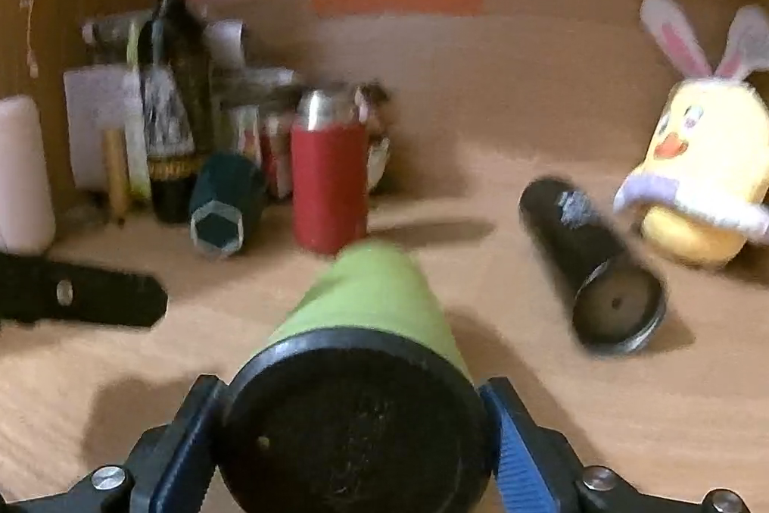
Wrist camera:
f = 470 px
With y growing downward, would a filter keeping objects whose y is greater than the y of the yellow plush chick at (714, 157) keep the green cup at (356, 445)?
yes
If a visual-servo error is the yellow plush chick's pixel position minus the green cup's, does the x part of that error point left or right?
right
If a robot cleared objects in order of distance from the camera, nearest first, would the red flask be cleared before the green cup?
no
If a laser pointer's dot moved from the yellow plush chick to the green cup on a screen displaying this picture, would it travel left or right?
left
